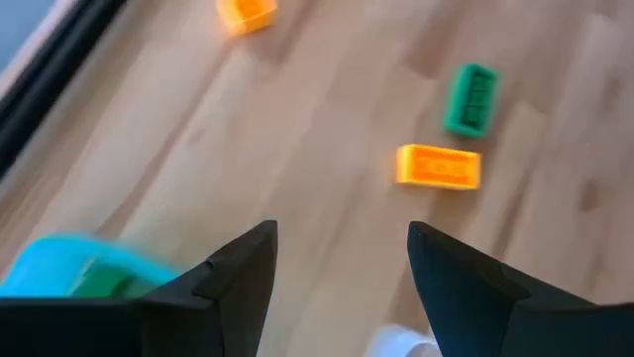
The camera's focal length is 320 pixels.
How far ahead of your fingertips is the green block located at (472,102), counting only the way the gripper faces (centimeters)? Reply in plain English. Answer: The approach-axis offset between the TCP and the green block located at (472,102) is 20.8 cm.
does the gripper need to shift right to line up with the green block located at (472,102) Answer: yep
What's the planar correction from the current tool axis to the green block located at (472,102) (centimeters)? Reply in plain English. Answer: In the gripper's own frame, pointing the fingers straight at the green block located at (472,102) calls for a shift of 13.1 cm to the right and 2.3 cm up.
